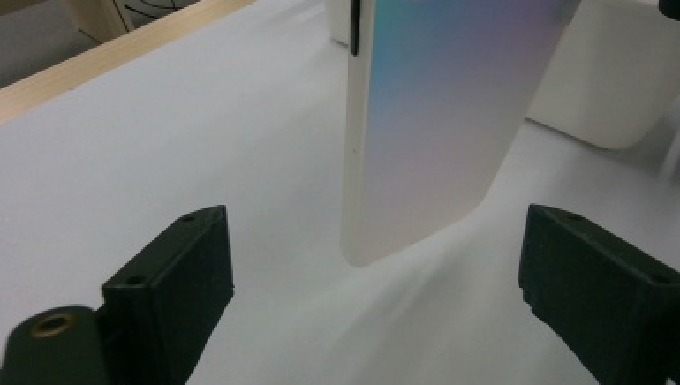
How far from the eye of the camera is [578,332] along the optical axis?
3.11 inches

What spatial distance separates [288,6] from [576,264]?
41.9 centimetres

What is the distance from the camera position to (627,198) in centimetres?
23.2

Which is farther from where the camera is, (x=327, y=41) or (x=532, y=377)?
(x=327, y=41)

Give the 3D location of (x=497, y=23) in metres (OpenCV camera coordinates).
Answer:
(0.047, -0.050, 0.113)

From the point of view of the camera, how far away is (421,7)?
0.09 metres

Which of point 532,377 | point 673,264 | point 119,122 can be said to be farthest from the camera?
point 119,122

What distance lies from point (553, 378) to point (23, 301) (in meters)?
0.27

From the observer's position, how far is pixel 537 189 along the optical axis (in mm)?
240

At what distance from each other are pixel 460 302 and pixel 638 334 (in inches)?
5.27

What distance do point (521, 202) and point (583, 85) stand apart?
8.1 centimetres

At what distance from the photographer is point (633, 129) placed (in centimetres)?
23.3

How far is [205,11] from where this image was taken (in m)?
0.46

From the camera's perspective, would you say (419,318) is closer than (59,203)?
Yes

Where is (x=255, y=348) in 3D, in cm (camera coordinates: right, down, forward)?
(-4.1, 7.5, 18.2)

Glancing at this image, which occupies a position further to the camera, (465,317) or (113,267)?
(113,267)

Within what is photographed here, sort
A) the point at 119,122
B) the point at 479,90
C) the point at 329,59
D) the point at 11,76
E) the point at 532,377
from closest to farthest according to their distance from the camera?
the point at 479,90 < the point at 532,377 < the point at 119,122 < the point at 329,59 < the point at 11,76

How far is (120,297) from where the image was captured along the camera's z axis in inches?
2.54

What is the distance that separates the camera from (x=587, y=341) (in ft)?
0.25

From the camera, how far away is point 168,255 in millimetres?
74

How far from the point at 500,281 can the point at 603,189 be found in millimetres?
102

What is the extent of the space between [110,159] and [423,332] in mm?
238

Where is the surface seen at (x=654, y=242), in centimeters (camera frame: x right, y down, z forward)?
(17.7, 2.8, 21.1)
